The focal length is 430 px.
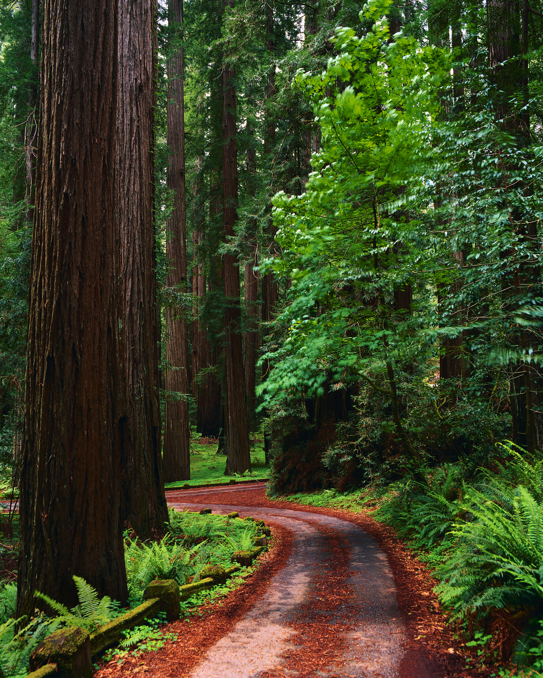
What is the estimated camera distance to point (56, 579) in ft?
12.0

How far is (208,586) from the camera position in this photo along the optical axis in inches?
190

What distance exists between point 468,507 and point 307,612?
212 centimetres

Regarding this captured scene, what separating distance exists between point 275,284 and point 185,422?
26.6 feet

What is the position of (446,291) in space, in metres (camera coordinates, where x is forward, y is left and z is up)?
(6.66, -2.73, 0.74)

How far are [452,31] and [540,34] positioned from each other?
1688 millimetres

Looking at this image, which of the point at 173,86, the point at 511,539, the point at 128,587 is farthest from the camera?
the point at 173,86

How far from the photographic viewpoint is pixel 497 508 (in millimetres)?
4156

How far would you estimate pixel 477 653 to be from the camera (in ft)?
10.5

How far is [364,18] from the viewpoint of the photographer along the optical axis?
7867 millimetres

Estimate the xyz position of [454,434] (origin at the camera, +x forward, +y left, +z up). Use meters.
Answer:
(7.73, -3.31, -1.73)

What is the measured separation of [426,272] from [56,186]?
5.19 m

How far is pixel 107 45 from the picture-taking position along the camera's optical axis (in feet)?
13.8

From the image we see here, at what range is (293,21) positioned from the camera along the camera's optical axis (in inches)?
667

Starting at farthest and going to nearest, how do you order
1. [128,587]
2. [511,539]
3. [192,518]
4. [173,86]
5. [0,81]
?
[173,86] > [0,81] > [192,518] > [128,587] > [511,539]

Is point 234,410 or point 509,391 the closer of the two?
point 509,391

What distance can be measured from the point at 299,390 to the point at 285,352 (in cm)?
70

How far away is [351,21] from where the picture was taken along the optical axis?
11.6 m

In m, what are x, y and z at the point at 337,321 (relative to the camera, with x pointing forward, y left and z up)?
(6.45, -1.00, 0.26)

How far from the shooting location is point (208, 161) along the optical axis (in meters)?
19.2

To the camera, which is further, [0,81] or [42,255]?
[0,81]

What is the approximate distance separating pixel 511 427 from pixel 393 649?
210 inches

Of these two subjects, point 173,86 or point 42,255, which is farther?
point 173,86
